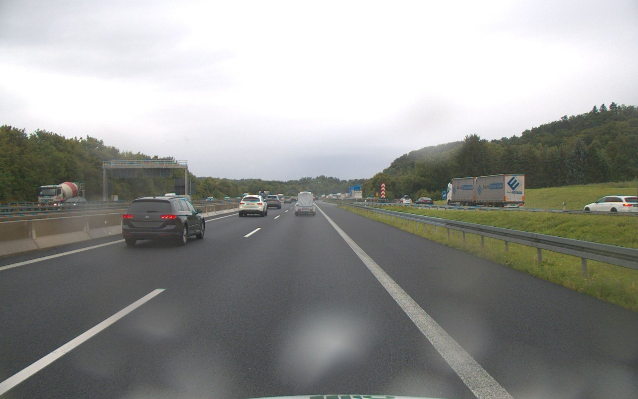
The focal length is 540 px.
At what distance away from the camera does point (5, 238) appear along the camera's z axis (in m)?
13.0

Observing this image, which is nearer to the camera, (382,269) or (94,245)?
(382,269)

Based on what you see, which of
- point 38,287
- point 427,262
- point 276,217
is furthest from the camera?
point 276,217

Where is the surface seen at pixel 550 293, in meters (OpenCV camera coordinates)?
(3.72, 1.53, 8.82)

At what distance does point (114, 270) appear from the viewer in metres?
11.1

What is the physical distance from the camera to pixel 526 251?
15.0m

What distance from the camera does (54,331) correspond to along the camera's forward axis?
5.97m

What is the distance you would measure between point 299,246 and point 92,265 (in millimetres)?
6725

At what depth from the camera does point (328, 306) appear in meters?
7.61

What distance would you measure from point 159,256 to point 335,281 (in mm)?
7022

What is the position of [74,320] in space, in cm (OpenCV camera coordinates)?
(-304, 144, 655)

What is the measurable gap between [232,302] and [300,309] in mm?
1144

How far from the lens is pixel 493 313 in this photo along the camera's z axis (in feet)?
23.4

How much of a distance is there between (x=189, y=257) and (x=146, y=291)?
4.86 meters

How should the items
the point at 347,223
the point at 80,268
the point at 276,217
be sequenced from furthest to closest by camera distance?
the point at 276,217 > the point at 347,223 > the point at 80,268

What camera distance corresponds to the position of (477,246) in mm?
15933

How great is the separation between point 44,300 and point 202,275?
2.99 m

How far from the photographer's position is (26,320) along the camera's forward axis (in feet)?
21.5

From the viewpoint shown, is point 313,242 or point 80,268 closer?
point 80,268

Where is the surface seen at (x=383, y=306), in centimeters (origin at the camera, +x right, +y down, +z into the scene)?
(85, 149, 764)

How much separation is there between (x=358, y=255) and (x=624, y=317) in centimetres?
770

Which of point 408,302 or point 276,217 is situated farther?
point 276,217

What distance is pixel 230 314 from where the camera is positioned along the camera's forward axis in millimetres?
7079
